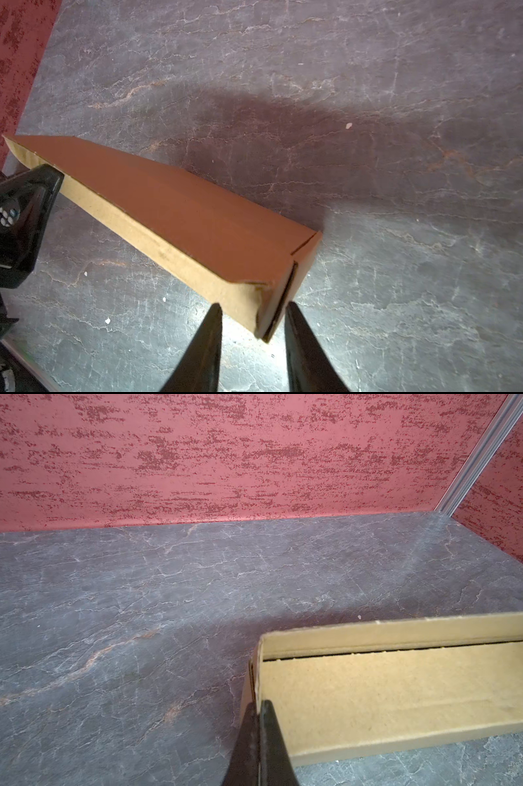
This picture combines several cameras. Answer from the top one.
<question>How far apart are the point at column 78, row 313 and the point at column 34, row 321 in real space, point to point, in inches? Answer in a sentence.</question>
<answer>The Euclidean distance from the point at column 78, row 313 to the point at column 34, row 321 measures 4.1 inches.</answer>
<question>If you measured from the camera, would the point at column 78, row 313 or the point at column 355, row 365 be closer? Answer in a sentence.</question>
<answer>Of the two, the point at column 78, row 313 and the point at column 355, row 365, the one nearest the camera is the point at column 355, row 365.</answer>
<question>Which is farther away in this picture, the point at column 388, row 44 or the point at column 184, row 51? Answer in a sentence.</question>
<answer>From the camera's viewpoint, the farther of the point at column 388, row 44 and the point at column 184, row 51 is the point at column 184, row 51.</answer>
<question>Depth estimate for the point at column 34, row 321, please. In inches, please. Answer in a sentence.</question>
<answer>The scene depth at the point at column 34, row 321 is 13.8 inches.</answer>
<question>I'd like the distance from the camera to the point at column 487, row 40. In inches, please. Answer in a sentence.</question>
<answer>The scene depth at the point at column 487, row 40 is 8.8 inches.</answer>
<question>Camera distance of the point at column 64, row 98, in inches? Answer in a sentence.</question>
<answer>In camera coordinates, the point at column 64, row 98 has a depth of 16.2 inches.</answer>
<question>What is the Euclidean distance between the point at column 487, row 40 and the point at column 355, row 365, in inches? Answer in a sentence.</question>
<answer>The distance from the point at column 487, row 40 to the point at column 355, row 365 is 12.6 inches.</answer>
